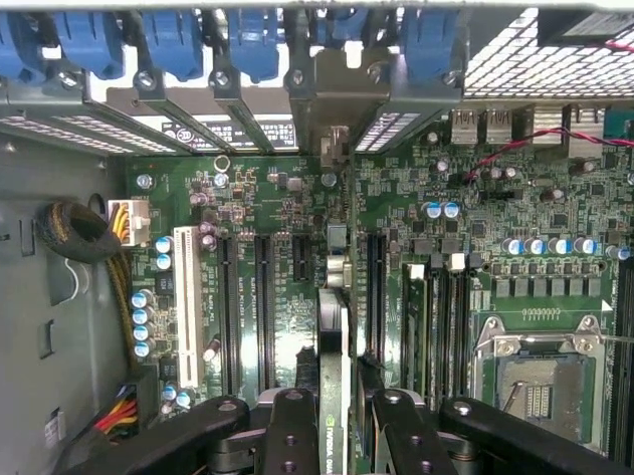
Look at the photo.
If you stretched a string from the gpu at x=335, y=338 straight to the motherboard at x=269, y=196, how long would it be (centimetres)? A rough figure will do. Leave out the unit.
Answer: 11
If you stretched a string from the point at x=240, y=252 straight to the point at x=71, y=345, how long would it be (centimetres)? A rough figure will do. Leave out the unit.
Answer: 9
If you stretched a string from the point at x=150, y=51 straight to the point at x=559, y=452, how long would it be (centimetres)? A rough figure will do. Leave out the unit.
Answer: 12
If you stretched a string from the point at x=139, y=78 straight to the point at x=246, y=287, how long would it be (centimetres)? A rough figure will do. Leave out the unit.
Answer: 13
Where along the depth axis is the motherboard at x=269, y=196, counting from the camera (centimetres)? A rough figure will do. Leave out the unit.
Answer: 22
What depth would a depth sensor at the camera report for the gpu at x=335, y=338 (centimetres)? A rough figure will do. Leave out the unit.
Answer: 13
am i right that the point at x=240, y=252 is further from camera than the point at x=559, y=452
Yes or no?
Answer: Yes
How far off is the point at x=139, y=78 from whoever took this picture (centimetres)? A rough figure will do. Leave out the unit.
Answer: 10
